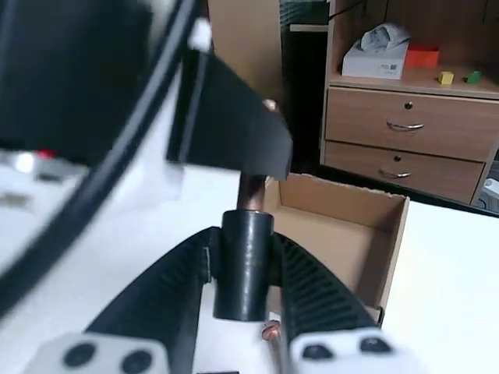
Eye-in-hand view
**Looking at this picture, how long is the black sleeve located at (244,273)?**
~1.5 in

